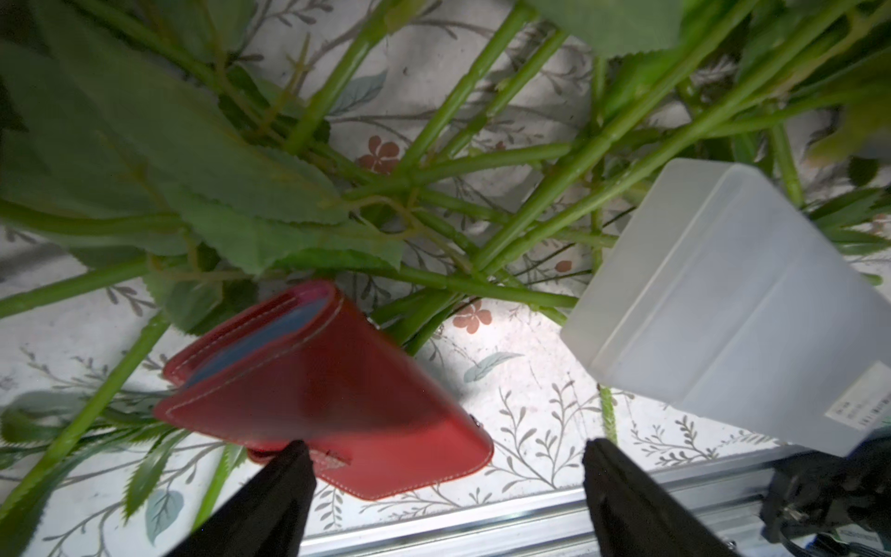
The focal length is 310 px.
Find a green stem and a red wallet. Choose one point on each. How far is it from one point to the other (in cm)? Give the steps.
Green stem: pixel (97, 279), depth ≈ 9.9 cm
Red wallet: pixel (295, 372), depth ≈ 9.0 cm
Gap across the image ≈ 7.1 cm
Depth gap = 9.9 - 9.0 = 0.9 cm
Distance = √(gap across the image² + depth gap²) = √(7.1² + 0.9²) = 7.2 cm
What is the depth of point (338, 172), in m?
0.111
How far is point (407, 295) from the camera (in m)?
0.129
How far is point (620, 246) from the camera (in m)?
0.106
